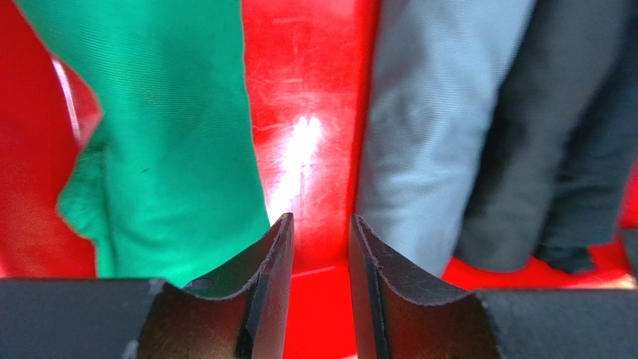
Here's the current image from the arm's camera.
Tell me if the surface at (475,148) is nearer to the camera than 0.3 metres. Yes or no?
yes
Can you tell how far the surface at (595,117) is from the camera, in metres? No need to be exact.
0.22 metres
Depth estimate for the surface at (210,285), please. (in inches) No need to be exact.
3 inches
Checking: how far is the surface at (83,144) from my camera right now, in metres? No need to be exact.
0.16 metres
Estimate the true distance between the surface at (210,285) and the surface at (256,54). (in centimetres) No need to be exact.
14 centimetres
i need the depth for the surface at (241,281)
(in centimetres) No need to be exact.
8 centimetres
